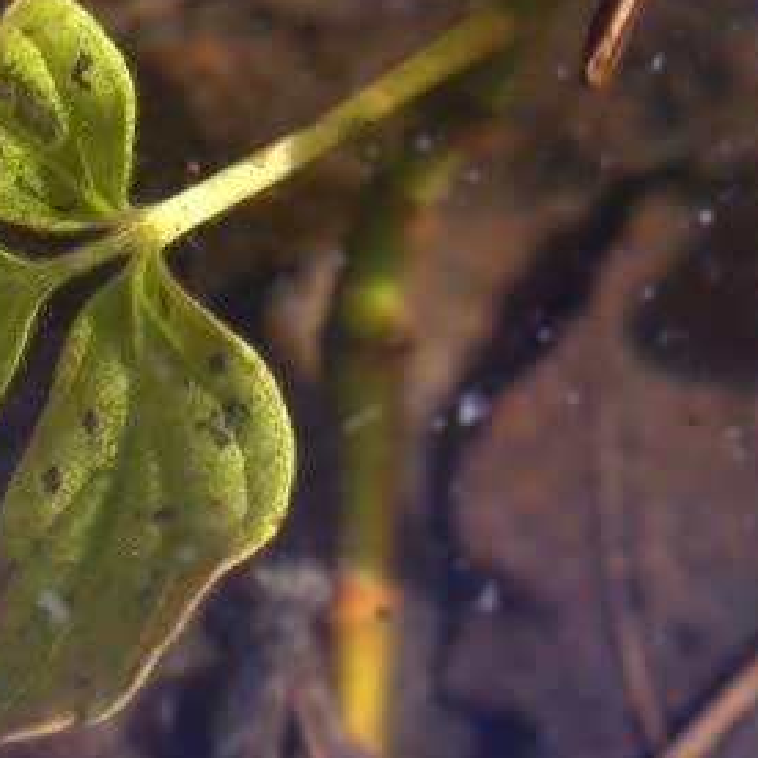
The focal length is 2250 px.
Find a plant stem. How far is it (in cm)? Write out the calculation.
Location: (374, 435)
Endpoints: (358, 737), (402, 138)
Size in the image = √((402 − 358)² + (737 − 138)²) = 601 px
Physical size ≈ 3.3 cm
Distance = focal length × physical size ÷ size in the image = 2250 × 3.3 ÷ 601 = 12.4 cm
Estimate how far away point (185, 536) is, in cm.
9.3
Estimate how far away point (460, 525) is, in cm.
13.1
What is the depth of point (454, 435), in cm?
13.1
